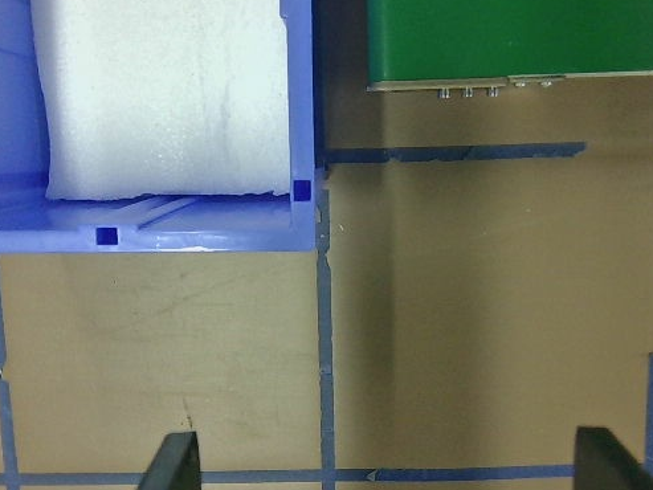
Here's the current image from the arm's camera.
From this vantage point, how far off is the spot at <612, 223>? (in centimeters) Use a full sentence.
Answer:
The range from the camera to the spot at <612, 223> is 42.6 cm.
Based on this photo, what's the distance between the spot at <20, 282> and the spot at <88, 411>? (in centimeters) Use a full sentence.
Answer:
A straight line from the spot at <20, 282> to the spot at <88, 411> would be 10.7 cm long.
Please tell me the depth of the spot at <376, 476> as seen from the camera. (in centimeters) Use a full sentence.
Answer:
Seen from the camera, the spot at <376, 476> lies at a depth of 46.6 cm.
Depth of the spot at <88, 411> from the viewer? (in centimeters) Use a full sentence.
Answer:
Looking through the camera, the spot at <88, 411> is about 46.5 cm away.
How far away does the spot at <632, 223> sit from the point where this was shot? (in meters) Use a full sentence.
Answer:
The distance from the camera to the spot at <632, 223> is 0.426 m.
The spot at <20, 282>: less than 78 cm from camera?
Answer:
Yes
